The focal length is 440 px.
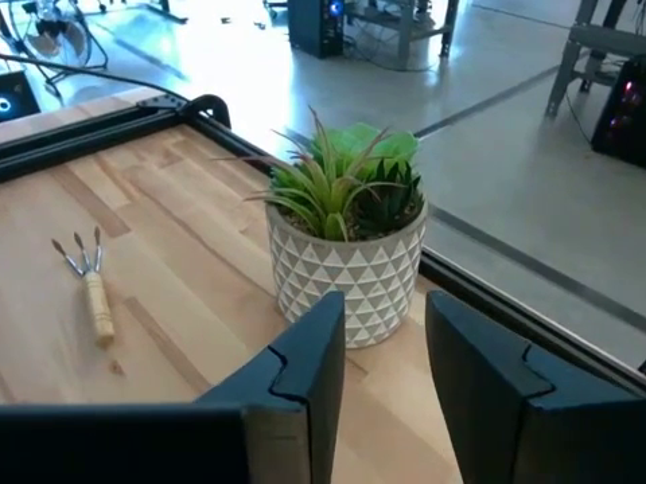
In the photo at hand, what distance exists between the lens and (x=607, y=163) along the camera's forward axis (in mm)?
2318

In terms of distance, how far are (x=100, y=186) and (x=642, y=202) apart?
7.784 feet

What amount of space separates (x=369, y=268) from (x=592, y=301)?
159.6 cm

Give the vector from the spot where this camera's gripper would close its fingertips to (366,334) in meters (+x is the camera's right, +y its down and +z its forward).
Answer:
(0.020, 0.061, 0.263)

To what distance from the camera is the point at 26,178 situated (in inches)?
23.29

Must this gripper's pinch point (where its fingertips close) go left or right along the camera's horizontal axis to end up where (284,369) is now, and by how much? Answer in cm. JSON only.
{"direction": "left", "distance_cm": 2.4}

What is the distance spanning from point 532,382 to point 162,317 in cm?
40.1

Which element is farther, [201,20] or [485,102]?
[201,20]

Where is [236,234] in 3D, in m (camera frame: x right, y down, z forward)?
(-0.098, -0.009, 0.507)

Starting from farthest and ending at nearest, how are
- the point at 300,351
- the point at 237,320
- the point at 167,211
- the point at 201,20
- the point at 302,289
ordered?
the point at 201,20
the point at 167,211
the point at 237,320
the point at 302,289
the point at 300,351

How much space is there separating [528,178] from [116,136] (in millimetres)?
2056

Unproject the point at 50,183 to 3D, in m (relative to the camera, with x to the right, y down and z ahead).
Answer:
(-0.350, -0.075, 0.582)

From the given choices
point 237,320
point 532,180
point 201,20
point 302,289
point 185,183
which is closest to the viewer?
point 302,289

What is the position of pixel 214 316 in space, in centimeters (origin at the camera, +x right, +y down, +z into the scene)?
(-10.1, 7.0, 41.8)

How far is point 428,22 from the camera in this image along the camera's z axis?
3.34m

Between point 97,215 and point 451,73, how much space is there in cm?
322.6

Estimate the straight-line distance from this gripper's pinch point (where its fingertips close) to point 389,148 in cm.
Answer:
23.8

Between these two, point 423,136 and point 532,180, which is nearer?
point 532,180

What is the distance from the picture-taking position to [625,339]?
1438mm

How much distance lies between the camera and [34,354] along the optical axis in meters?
0.39

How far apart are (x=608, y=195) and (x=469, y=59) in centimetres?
189.2

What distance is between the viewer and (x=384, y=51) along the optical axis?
335.3cm

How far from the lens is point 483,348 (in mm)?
73

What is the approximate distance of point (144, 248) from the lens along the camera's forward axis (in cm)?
49.0

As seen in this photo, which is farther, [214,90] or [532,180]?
[214,90]

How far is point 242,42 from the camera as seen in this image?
366.1 centimetres

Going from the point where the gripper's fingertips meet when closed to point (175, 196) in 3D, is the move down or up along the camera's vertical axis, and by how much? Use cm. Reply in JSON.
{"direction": "up", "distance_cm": 7.4}
